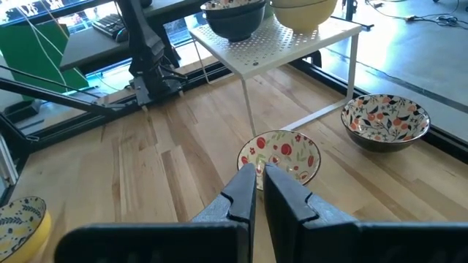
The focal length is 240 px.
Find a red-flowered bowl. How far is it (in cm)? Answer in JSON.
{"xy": [285, 148], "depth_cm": 39.6}
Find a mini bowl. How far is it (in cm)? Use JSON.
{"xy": [385, 121], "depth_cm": 40.9}
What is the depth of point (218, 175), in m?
0.420
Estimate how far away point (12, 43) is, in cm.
255.6
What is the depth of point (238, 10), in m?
0.394
